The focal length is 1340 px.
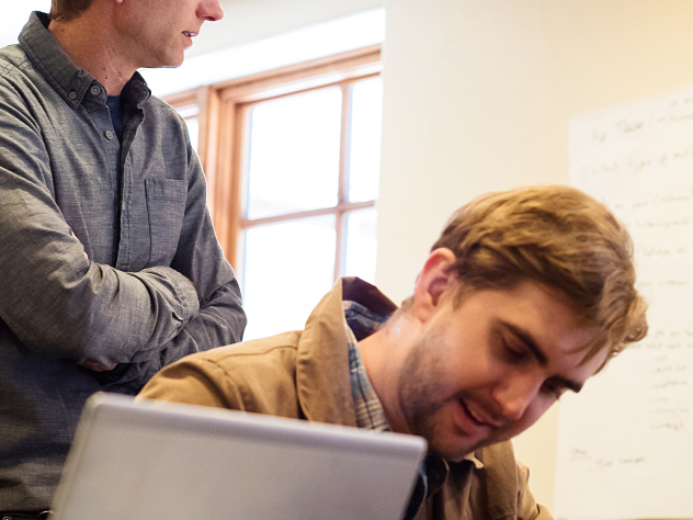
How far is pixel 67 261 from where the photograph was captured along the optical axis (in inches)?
66.2

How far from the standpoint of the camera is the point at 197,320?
1892mm

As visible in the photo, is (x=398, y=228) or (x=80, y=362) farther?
(x=398, y=228)

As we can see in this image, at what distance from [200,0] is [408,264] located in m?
2.21

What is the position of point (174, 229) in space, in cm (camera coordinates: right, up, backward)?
(-25, 4, -196)

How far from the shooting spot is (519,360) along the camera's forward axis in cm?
137

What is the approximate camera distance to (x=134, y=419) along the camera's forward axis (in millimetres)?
703

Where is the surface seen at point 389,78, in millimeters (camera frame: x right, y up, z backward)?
(139, 584, -4304)

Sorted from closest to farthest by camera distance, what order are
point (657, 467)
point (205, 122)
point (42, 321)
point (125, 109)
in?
point (42, 321)
point (125, 109)
point (657, 467)
point (205, 122)

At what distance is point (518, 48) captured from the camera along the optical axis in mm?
3967

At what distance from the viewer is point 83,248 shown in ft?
5.91

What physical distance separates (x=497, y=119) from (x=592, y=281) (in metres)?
2.69

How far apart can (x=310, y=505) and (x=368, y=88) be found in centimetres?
390

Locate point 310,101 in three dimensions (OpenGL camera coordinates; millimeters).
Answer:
(-128, 571, -4823)

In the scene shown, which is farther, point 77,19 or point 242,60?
point 242,60

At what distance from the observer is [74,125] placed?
1890mm

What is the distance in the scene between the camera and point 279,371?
1401 mm

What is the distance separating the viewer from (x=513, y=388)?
137 cm

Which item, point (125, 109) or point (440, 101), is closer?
point (125, 109)

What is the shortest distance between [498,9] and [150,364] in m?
2.50

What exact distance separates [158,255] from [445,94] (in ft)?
7.61

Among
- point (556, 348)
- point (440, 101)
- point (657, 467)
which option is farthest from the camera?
point (440, 101)

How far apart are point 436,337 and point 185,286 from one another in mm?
582
